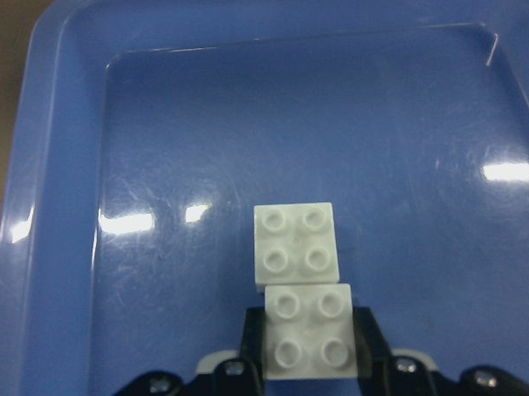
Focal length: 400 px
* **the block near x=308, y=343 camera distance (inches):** 6
